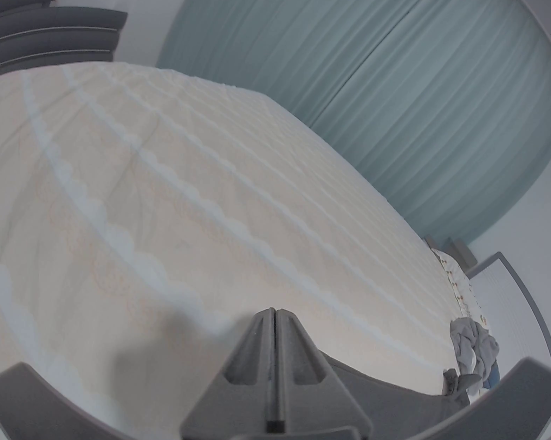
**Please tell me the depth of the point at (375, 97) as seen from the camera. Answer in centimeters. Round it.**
98

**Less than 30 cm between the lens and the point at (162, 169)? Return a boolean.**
True

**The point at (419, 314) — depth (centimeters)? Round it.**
28

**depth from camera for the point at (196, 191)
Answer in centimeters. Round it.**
16

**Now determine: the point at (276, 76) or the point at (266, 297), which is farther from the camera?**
point at (276, 76)

